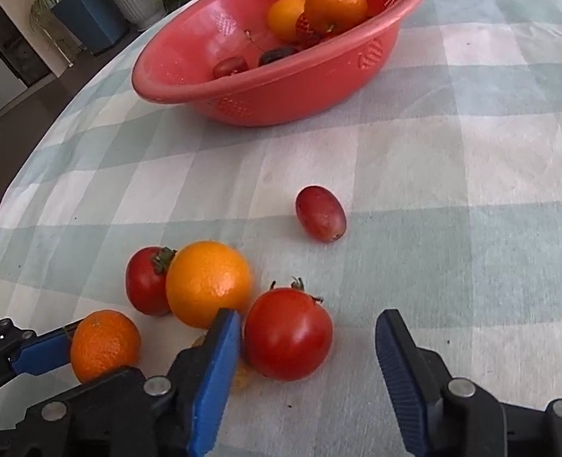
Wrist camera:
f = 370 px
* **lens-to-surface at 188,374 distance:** 3.4 in
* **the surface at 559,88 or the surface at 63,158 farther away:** The surface at 63,158
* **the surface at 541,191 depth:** 5.1 in
